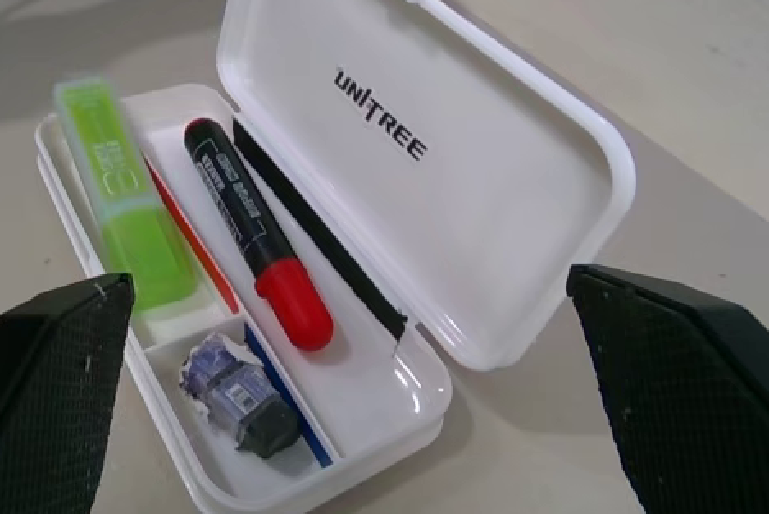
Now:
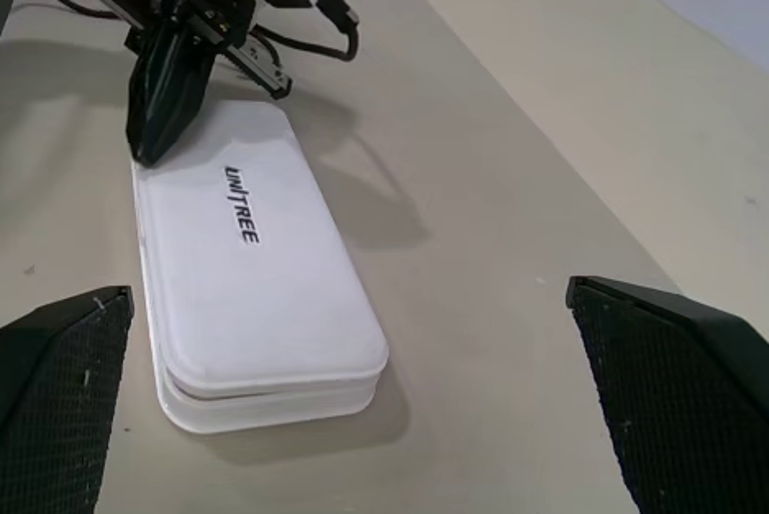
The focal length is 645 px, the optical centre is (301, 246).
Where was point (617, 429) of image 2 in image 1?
on the gripper
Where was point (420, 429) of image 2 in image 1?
[498, 411]
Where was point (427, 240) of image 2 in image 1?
hidden
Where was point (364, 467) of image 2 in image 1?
[458, 480]
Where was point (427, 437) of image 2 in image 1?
[508, 419]
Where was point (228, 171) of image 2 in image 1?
moved
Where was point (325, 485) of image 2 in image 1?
out of view
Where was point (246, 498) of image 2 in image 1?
out of view
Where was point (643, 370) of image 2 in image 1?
on the gripper
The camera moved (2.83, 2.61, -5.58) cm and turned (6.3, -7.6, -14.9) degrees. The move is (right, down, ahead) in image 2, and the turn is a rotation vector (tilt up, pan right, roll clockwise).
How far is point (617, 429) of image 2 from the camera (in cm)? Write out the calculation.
In image 1: it moves with the camera, so can't triangulate
Depth by eye ~ 8.8 cm
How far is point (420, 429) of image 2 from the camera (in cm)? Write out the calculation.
In image 1: (498, 411)
Lens distortion: small
Corrected for the turn = (498, 411) rotated by (-6.3, 7.6, 14.9) degrees = (541, 560)
Parallax in y = 560 - 429 = 131 px
Pixels from centre = 560 - 246 = 314 px
Depth = (focal length * move down - pixels from centre * move ahead) / parallax = (645 * 2.61 - 314 * (-5.58)) / 131 = (1683.45 - (-1752.12)) / 131 = 3435.57 / 131 = 26.2 cm
